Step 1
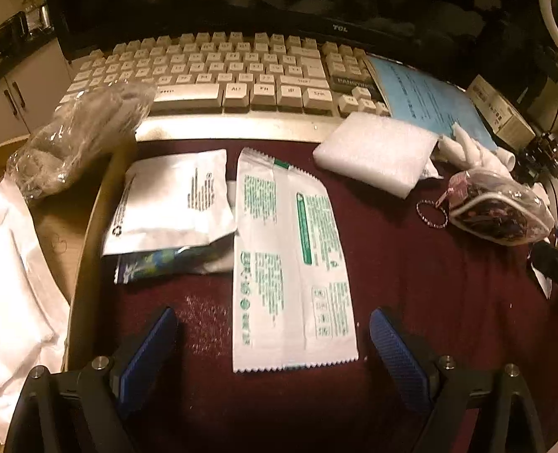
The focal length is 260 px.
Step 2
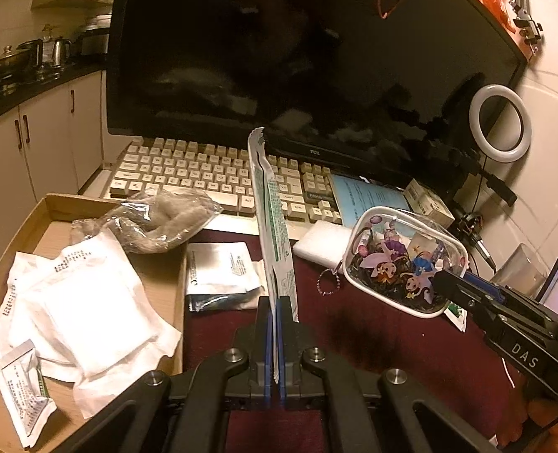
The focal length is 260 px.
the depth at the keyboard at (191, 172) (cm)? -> About 34.8 centimeters
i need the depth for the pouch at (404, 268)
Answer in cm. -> About 18.0 centimeters
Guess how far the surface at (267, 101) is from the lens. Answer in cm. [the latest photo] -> About 35.7 centimeters
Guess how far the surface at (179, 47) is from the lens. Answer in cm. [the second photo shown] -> About 27.5 centimeters
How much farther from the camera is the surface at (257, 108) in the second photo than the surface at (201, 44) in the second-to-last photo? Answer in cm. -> 14.5 centimeters
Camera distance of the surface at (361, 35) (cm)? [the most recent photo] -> About 28.4 centimeters
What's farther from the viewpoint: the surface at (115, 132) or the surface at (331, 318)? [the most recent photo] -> The surface at (115, 132)
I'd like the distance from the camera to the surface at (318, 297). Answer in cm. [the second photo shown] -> About 28.8 centimeters
